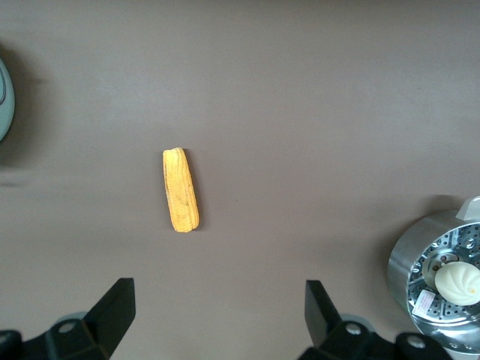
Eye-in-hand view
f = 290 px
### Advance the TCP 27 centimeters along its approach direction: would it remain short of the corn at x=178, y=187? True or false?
True.

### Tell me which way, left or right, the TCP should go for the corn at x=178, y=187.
The answer is left.

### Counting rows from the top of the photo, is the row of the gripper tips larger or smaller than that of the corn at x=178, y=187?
The row number is larger for the gripper tips.

